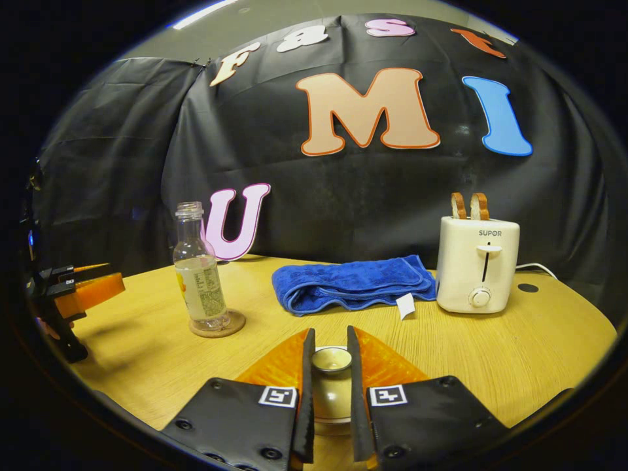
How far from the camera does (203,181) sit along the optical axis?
0.920 meters

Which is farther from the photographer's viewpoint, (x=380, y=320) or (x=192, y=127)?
(x=192, y=127)

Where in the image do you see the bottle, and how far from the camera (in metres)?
(197, 275), 0.279 metres

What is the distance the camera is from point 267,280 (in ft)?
1.899

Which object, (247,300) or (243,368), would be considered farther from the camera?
(247,300)

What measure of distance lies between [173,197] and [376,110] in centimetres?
104.4

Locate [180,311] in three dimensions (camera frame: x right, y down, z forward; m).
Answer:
(-0.291, 0.179, 0.357)

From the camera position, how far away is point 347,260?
718 mm

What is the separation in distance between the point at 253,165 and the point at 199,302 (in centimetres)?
66.4

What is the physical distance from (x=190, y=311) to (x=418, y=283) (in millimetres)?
469

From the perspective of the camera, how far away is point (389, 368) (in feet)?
0.276

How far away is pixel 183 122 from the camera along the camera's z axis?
86.0 cm

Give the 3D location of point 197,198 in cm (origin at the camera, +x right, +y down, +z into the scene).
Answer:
(-59.3, -21.1, 93.2)

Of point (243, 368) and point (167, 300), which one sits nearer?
point (243, 368)

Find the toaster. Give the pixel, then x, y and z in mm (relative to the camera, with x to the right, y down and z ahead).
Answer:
(478,261), at (271, 49, 268)

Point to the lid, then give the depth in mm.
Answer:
(331,359), 113 mm

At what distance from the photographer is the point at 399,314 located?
0.342 m

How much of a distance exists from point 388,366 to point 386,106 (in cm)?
67.5

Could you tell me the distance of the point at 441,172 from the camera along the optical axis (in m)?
0.497

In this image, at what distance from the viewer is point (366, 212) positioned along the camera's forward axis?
0.636 metres
